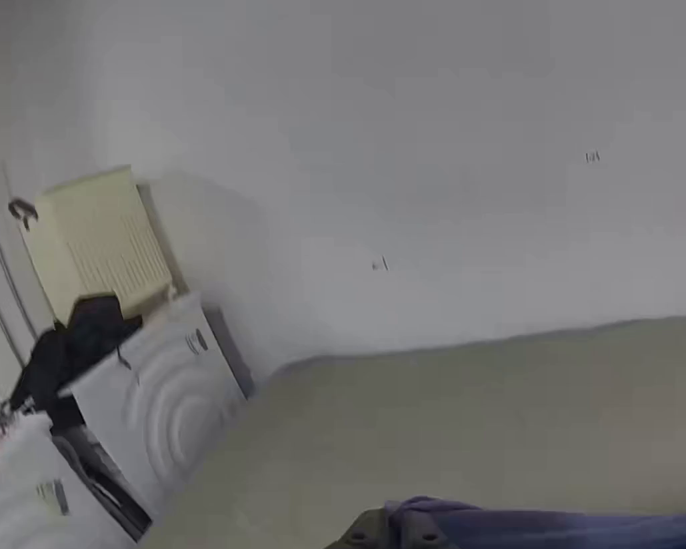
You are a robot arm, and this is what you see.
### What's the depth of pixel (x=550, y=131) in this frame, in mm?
Around 841mm

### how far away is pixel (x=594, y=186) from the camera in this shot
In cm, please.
Around 84.1cm

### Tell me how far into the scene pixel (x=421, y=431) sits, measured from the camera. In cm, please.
Around 72.2cm

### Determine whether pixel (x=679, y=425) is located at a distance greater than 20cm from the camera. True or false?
True

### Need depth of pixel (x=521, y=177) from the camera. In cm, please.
Around 90.2cm

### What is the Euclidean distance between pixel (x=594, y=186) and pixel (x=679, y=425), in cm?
Around 63.4cm

